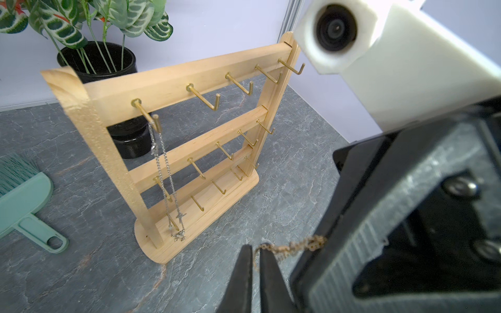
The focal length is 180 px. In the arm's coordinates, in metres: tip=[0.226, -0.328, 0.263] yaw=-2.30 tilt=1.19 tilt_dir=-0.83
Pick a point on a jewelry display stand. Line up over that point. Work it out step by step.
Jewelry display stand: at (173, 86)
Spot straight below the gripper: (213, 295)
Error right in the image ≈ -0.065 m
Error up in the image ≈ 0.097 m
Image right, in the arm's axes = (cos(yaw), sin(yaw)) = (cos(-2.30), sin(-2.30)) = (-0.666, -0.746)
Image up, in the arm's axes = (-sin(yaw), cos(yaw)) = (0.746, -0.666)
Move = error right * image right + error up * image up = -0.065 * (-0.666, -0.746) + 0.097 * (0.746, -0.666) = (0.116, -0.016) m
Goal = tip + move = (0.226, -0.328) + (0.116, -0.016) = (0.342, -0.344) m
Distance to move = sqrt(0.116^2 + (-0.016)^2) = 0.117 m
Already lined up (within 0.02 m)? 0.117 >= 0.02, so no
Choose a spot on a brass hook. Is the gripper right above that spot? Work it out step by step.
Brass hook: at (146, 114)
Spot straight below the gripper: (213, 295)
Error right in the image ≈ -0.074 m
Error up in the image ≈ 0.068 m
Image right, in the arm's axes = (cos(yaw), sin(yaw)) = (cos(-2.30), sin(-2.30)) = (-0.666, -0.746)
Image up, in the arm's axes = (-sin(yaw), cos(yaw)) = (0.746, -0.666)
Move = error right * image right + error up * image up = -0.074 * (-0.666, -0.746) + 0.068 * (0.746, -0.666) = (0.100, 0.010) m
Goal = tip + move = (0.226, -0.328) + (0.100, 0.010) = (0.326, -0.318) m
Distance to move = sqrt(0.100^2 + 0.010^2) = 0.100 m
Lined up (within 0.02 m)? 0.100 >= 0.02, so no
